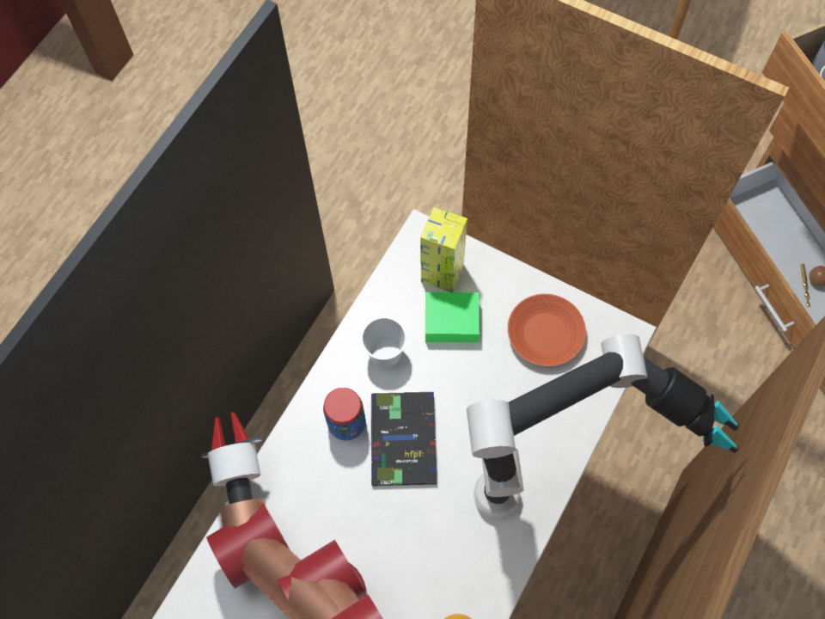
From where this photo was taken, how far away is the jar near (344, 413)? It's 1.77 meters away.
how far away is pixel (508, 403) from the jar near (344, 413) About 0.43 meters apart.
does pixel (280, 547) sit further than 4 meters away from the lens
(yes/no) No.
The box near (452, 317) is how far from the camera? The camera is 1.91 meters from the box near (452, 317).
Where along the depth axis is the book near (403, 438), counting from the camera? About 1.85 meters from the camera.
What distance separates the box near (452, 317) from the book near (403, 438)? I get 0.25 meters.
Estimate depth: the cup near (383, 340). Somewhere near 1.94 meters.
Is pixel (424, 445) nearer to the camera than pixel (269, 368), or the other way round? Pixel (424, 445) is in front.
